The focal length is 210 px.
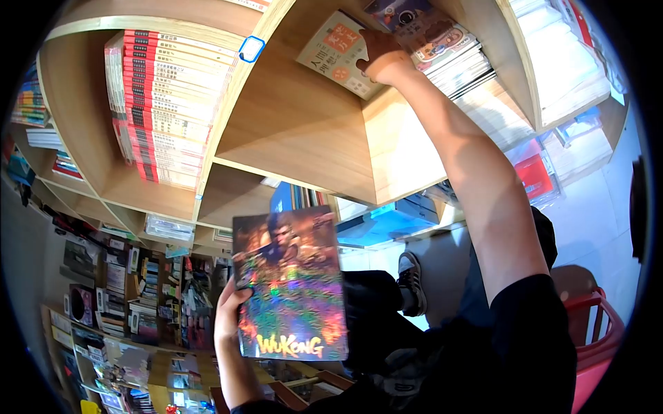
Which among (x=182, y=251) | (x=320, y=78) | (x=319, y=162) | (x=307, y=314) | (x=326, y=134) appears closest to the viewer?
(x=307, y=314)

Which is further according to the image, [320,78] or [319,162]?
[320,78]

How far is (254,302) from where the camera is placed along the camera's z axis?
0.319 meters

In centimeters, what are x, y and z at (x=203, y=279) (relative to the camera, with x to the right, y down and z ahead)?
(-101.2, 59.3, 153.3)

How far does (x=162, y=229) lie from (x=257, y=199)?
15.40 inches

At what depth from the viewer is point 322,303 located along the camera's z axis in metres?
0.301

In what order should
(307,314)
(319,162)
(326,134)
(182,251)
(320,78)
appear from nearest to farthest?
(307,314), (319,162), (326,134), (320,78), (182,251)

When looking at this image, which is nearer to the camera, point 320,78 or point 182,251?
point 320,78

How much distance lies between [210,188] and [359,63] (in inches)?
22.22

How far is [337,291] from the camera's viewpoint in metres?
0.303

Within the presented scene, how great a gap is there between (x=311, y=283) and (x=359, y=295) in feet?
0.906

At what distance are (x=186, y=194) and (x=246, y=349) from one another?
52.1 cm

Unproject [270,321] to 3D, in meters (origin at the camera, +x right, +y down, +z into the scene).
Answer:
(-0.085, 0.183, 0.306)

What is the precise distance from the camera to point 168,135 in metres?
0.351

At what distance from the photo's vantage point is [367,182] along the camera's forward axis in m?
0.499

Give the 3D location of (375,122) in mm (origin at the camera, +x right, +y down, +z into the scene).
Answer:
(145, -240, 539)

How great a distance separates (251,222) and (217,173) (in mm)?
381

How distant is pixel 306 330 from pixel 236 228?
0.209 m

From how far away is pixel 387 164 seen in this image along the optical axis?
0.479m

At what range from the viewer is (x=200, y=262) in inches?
60.08

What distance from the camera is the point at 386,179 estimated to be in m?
0.479

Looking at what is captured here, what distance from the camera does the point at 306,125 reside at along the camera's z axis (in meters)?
0.446
